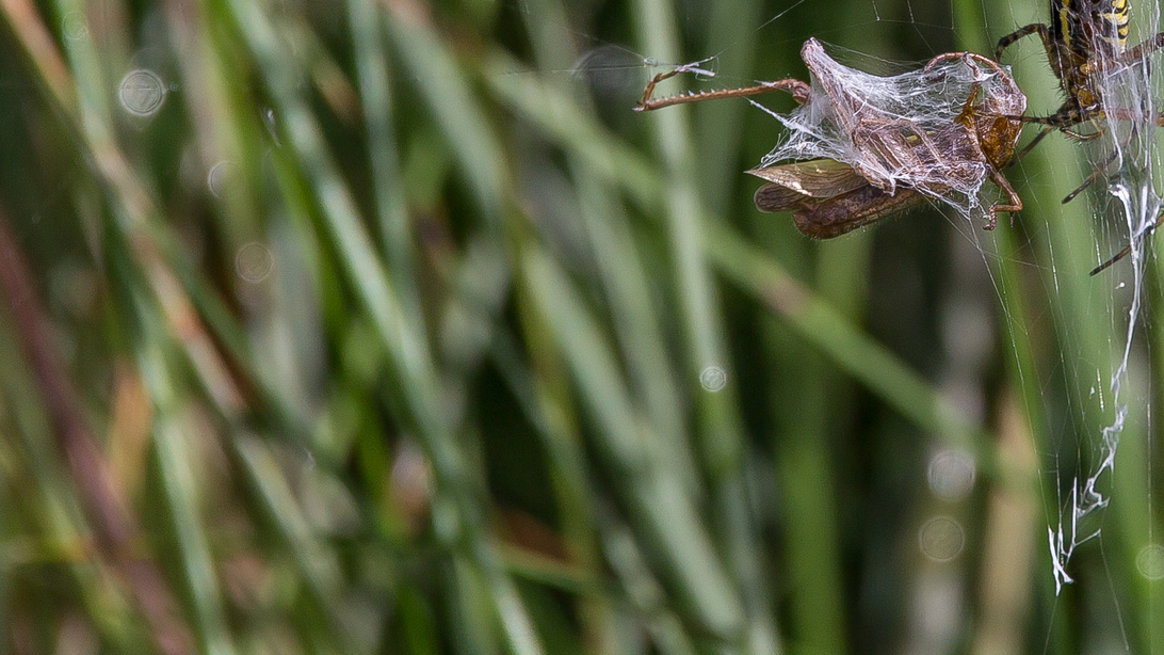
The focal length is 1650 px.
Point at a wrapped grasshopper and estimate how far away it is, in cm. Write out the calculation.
Position in the image: (883, 140)
Edge pixels: (637, 109), (1017, 136)
Size in pixels = √((1017 - 637)² + (136 - 109)²) = 381 px
Physical size ≈ 3.1 cm
Depth = focal length × physical size / size in pixels = 1650 × 3.1 / 381 = 13.4 cm
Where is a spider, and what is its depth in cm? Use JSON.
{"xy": [1100, 48], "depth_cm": 14.8}
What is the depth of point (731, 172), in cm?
16.8
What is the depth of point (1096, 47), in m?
0.147
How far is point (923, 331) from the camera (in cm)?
18.2
